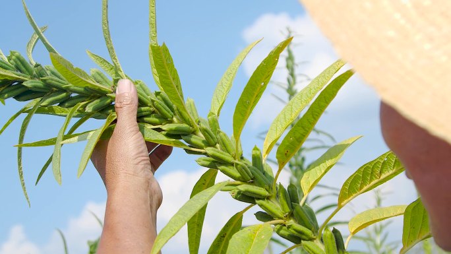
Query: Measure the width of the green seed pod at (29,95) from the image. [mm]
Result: 8 millimeters
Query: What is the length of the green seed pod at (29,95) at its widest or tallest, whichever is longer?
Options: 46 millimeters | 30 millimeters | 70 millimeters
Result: 30 millimeters
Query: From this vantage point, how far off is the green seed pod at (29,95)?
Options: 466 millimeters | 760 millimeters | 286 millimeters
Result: 760 millimeters
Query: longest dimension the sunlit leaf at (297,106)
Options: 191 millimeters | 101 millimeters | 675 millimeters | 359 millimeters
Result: 101 millimeters
